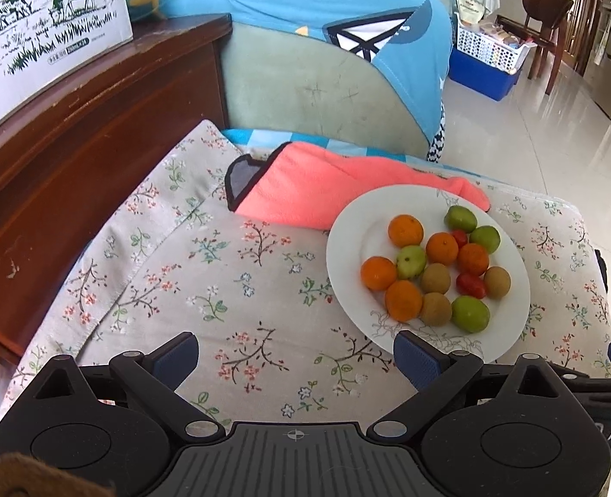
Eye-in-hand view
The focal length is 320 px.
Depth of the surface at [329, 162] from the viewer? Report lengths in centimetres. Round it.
Close to 37 centimetres.
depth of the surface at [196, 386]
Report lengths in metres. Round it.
Roughly 0.22 metres from the viewpoint.
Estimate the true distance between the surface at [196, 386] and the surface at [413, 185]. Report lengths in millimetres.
Somewhere around 296 millimetres.
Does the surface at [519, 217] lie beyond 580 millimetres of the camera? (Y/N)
N.
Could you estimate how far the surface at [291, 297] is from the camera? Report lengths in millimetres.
It's roughly 275 millimetres from the lens.
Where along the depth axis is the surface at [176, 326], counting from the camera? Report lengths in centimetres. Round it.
The surface at [176, 326] sits about 25 centimetres away.
